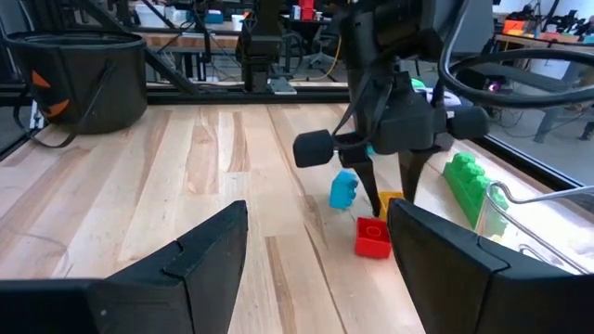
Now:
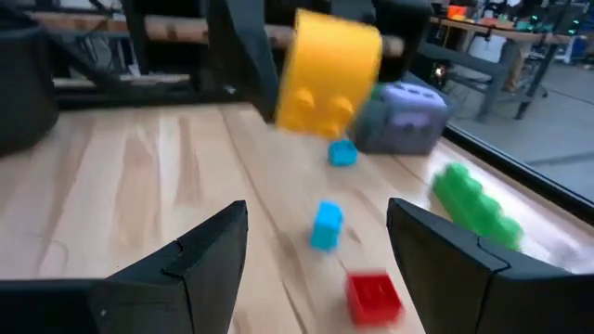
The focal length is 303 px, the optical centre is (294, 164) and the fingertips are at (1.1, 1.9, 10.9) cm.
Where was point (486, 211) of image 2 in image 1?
[483, 188]
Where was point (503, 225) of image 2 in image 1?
[496, 200]
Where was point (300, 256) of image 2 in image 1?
[320, 210]
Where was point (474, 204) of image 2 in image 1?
[473, 183]
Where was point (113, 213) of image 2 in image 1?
[184, 173]
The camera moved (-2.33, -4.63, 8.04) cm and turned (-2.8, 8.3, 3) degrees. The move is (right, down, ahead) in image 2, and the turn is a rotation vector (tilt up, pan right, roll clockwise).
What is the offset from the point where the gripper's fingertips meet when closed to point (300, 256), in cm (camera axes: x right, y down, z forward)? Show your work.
Same point in image 1: (320, 210)
Lens distortion: small
Without the rotation = (320, 210) rotated by (2.8, -8.3, -3) degrees = (278, 195)
Shift in y = 195 − 256 = -61 px
Pixels from centre = 195 − 164 = 31 px
Depth = (focal length × move down − pixels from centre × move ahead) ÷ shift = (303 × (-4.63) − 31 × 8.04) ÷ (-61) = (-1402.89 − 249.24) ÷ (-61) = -1652.13 ÷ (-61) = 27.1 cm
Right of the camera = (x − centre x) × depth ÷ focal length = (300 − 294) × 27.1 ÷ 303 = 0.5 cm
Down from the camera = (y − centre y) × depth ÷ focal length = (256 − 164) × 27.1 ÷ 303 = 8.2 cm
From the fingertips = (right, down, depth) − fingertips = (0.5, 8.2, 27.1) − (1.1, 1.9, 10.9) = (-0.6, 6.3, 16.2) cm
Between the fingers? no
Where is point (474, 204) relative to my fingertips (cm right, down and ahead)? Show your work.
Same point in image 1: (473, 183)
Lens distortion: small
Without the rotation = (473, 183) rotated by (2.8, -8.3, -3) degrees = (418, 160)
Shift in x = 418 − 474 = -56 px
Pixels from centre = 418 − 294 = 124 px
Depth = (focal length × move right − pixels from centre × move ahead) ÷ shift = (303 × (-2.33) − 124 × 8.04) ÷ (-56) = (-705.99 − 996.96) ÷ (-56) = -1702.95 ÷ (-56) = 30.4 cm
Right of the camera ≈ 18.2 cm
Down from the camera ≈ 4.1 cm
From the fingertips = (right, down, depth) − fingertips = (18.2, 4.1, 30.4) − (1.1, 1.9, 10.9) = (17.1, 2.2, 19.5) cm
Between the fingers? no
